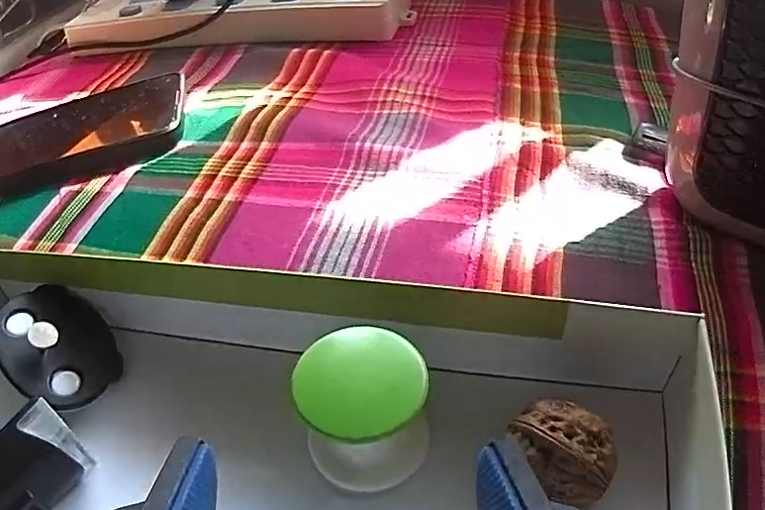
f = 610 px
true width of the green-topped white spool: 1.2 in
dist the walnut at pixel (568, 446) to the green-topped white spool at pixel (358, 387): 2.1 in
